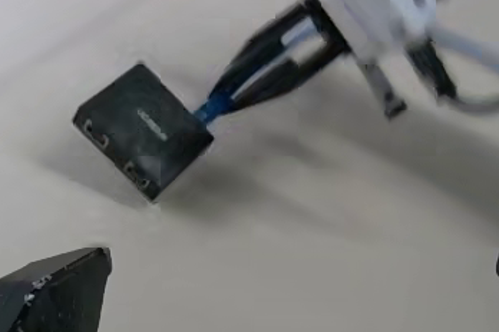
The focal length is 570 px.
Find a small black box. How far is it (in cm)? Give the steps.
Location: (135, 120)
Edges: (105, 90), (184, 169)
Size in pixels = sqrt((184 - 105)**2 + (169 - 90)**2) = 112 px
True size ~ 5.6 cm
Distance = focal length * true size / size in pixels = 570 * 5.6 / 112 = 28.5 cm
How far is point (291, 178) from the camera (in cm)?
28.9
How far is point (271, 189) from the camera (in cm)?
28.2
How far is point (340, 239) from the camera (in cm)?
27.1
